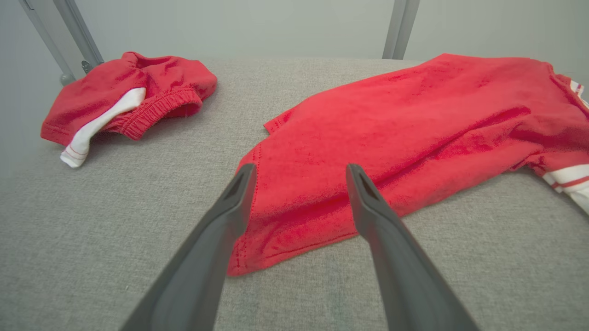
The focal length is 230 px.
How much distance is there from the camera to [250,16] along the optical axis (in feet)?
2.103

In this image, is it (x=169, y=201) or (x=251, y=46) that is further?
(x=251, y=46)

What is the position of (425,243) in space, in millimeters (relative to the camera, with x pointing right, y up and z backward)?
(89, -60, -151)

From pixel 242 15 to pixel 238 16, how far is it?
0.012 m

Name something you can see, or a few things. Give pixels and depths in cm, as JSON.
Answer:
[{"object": "red hem", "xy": [253, 155], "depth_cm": 16.0}]

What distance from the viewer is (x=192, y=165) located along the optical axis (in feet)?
0.658

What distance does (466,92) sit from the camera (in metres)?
0.268

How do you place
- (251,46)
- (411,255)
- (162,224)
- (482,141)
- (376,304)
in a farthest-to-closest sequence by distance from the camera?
(251,46)
(482,141)
(162,224)
(376,304)
(411,255)

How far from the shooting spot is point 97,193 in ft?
0.596

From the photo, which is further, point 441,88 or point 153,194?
point 441,88

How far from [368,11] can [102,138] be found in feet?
2.215

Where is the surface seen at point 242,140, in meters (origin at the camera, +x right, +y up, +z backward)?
(-0.052, 0.016, -0.222)

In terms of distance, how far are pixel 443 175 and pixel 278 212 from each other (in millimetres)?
126

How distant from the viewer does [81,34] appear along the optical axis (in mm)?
700

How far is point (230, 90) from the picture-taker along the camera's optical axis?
11.81 inches

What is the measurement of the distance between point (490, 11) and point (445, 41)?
124 millimetres

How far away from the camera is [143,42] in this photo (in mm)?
718

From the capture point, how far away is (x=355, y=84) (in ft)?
0.841
